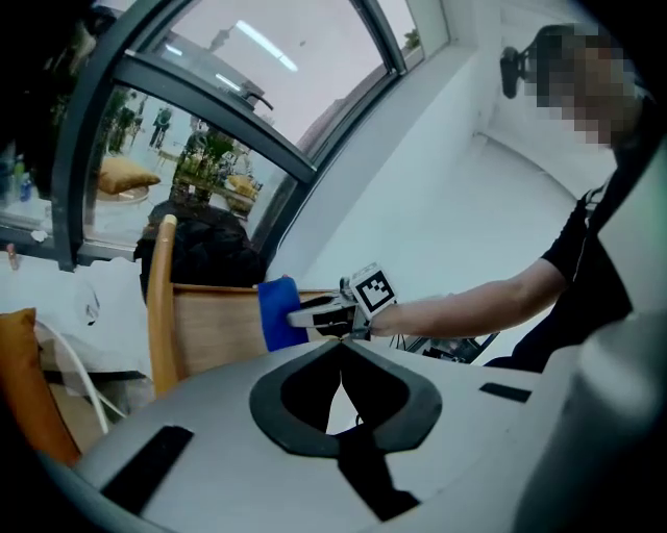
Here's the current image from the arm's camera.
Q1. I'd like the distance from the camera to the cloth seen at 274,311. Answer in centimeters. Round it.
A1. roughly 26 cm

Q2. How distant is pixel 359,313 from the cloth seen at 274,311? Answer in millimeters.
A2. roughly 145 mm

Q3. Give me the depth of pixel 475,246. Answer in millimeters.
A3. roughly 1059 mm

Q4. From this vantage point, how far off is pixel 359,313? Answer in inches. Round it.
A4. roughly 9 in

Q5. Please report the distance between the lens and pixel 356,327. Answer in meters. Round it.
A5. roughly 0.24 m

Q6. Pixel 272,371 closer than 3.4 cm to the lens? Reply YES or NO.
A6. NO

